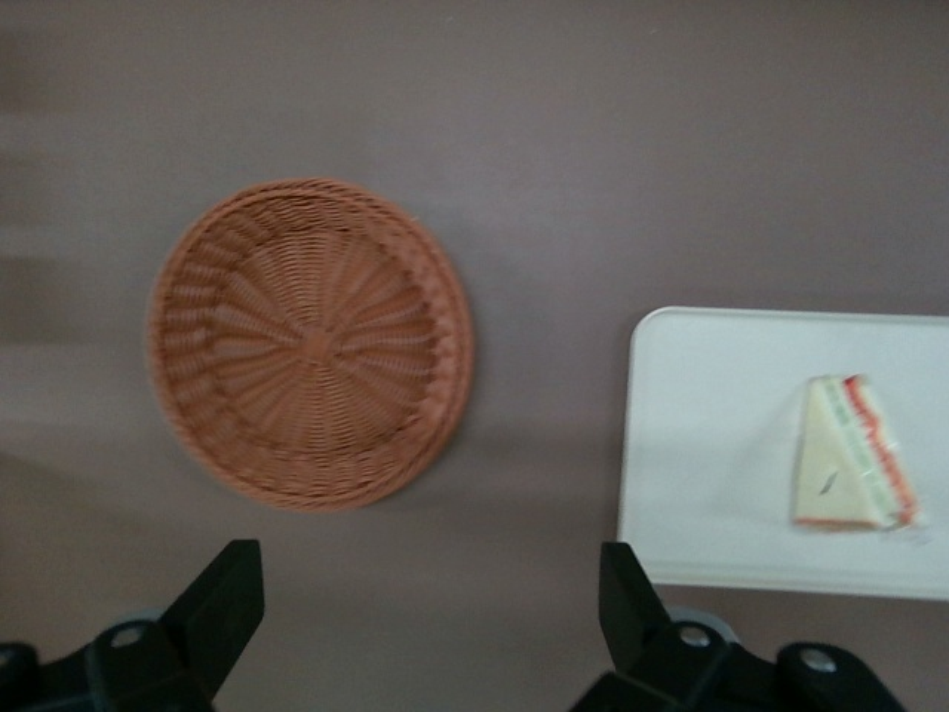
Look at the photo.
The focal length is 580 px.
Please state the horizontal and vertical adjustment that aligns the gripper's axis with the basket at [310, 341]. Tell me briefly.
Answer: Jog 5.7 inches left and 0.4 inches up.
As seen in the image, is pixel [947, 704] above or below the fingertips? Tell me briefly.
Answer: Pixel [947, 704] appears below the fingertips in the image.
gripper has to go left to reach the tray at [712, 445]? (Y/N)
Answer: N
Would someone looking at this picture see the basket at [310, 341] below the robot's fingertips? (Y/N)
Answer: N.
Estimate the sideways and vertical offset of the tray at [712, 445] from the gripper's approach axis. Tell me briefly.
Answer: Move the gripper 9.3 inches right and 3.5 inches down.
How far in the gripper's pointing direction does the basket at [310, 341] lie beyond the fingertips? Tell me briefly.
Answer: The basket at [310, 341]: 15.3 inches.
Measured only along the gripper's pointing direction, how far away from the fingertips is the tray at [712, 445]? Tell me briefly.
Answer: Around 14.5 inches forward.
